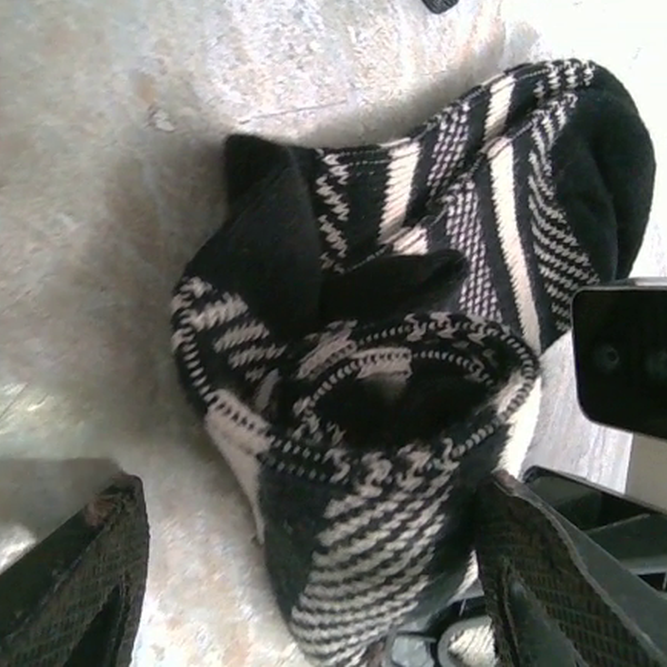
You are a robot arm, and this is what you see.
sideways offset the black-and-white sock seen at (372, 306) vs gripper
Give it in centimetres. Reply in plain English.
Should be 1.1 centimetres to the right.
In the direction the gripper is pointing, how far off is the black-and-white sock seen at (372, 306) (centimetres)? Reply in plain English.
Something like 2.8 centimetres.
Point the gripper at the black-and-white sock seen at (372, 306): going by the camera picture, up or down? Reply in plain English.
The answer is up.
